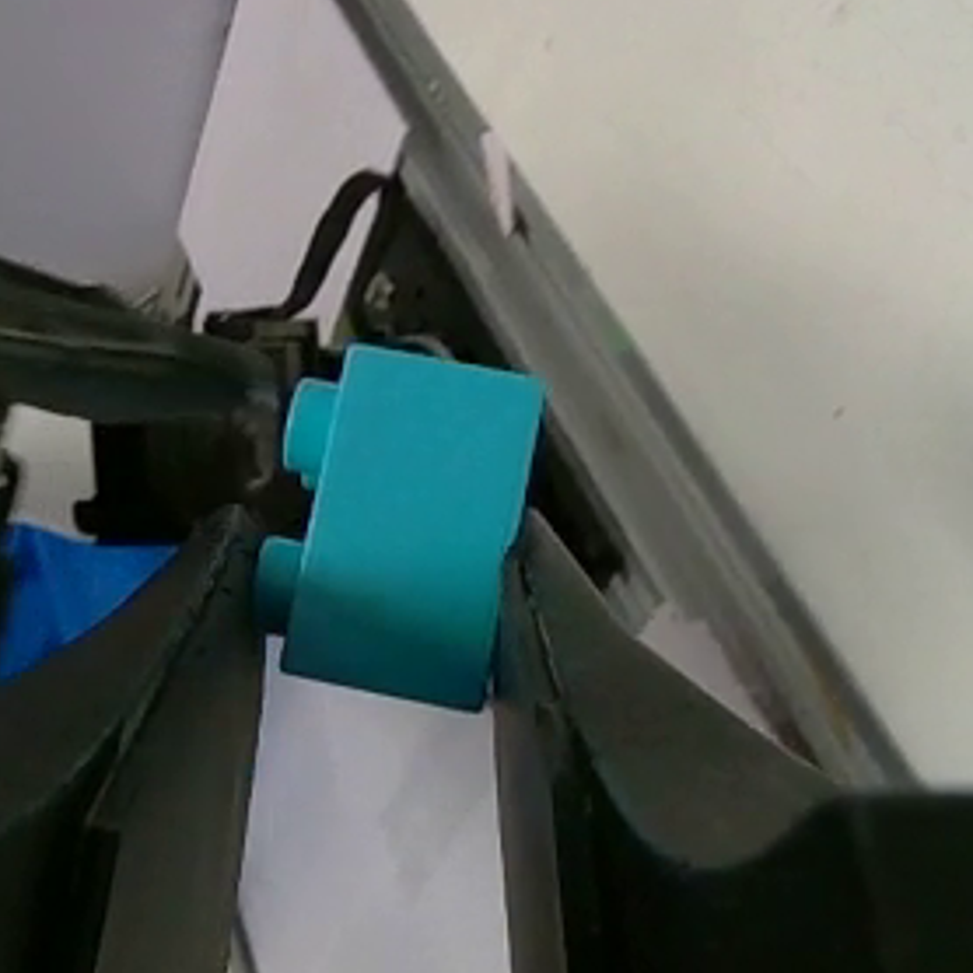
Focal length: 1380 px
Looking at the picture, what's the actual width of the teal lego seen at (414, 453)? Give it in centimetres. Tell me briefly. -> The teal lego seen at (414, 453) is roughly 1.9 cm across.
